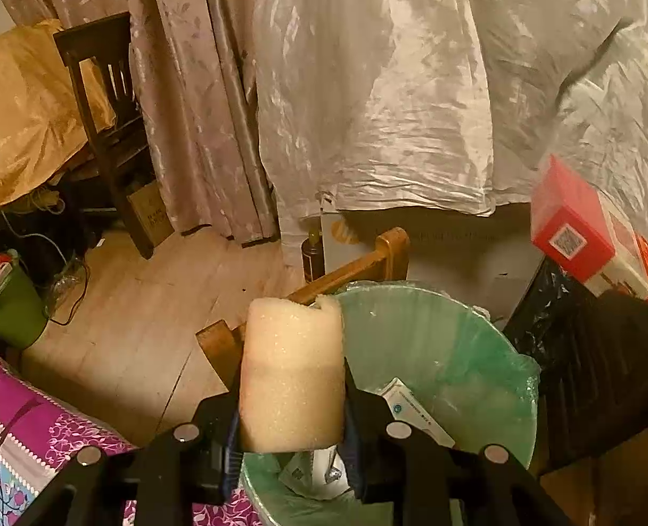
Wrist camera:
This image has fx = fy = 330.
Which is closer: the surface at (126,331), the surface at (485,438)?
The surface at (485,438)
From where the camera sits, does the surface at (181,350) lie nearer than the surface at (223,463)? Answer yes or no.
No
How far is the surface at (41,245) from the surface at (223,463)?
1.440 m
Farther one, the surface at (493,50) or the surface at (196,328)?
The surface at (196,328)
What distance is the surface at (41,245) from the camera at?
0.963 m
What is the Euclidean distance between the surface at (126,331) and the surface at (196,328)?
0.267 m
